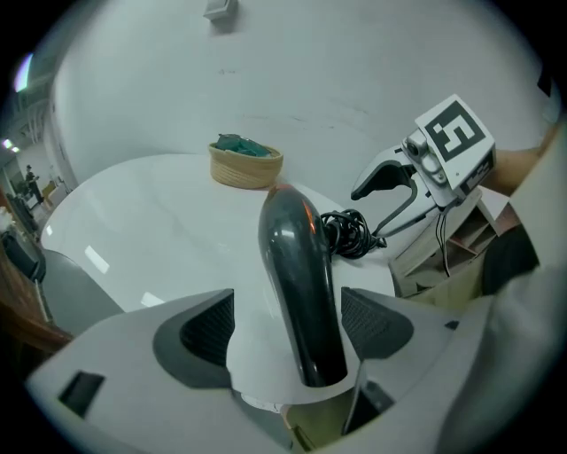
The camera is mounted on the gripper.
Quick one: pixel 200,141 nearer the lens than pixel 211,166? nope
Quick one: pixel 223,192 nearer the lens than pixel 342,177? yep
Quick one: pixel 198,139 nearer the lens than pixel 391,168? nope
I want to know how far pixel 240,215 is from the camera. approx. 0.255 m
